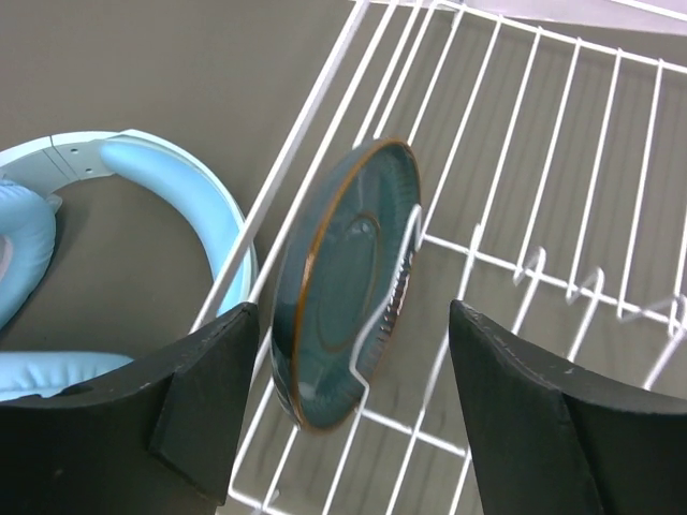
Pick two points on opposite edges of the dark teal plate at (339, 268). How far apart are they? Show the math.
Physical size ≈ 11.9 cm
Edge pixels: (307, 428), (376, 141)
Apparent size = √((376 − 307)² + (428 − 141)²) = 295 px
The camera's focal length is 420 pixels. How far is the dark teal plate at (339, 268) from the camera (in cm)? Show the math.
Depth = focal length × physical size / apparent size = 420 × 11.9 / 295 = 16.9 cm
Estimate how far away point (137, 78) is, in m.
0.319
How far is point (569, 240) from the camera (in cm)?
27.4
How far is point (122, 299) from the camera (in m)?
0.262
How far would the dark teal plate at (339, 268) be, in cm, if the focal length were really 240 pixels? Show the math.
Depth = focal length × physical size / apparent size = 240 × 11.9 / 295 = 9.7 cm
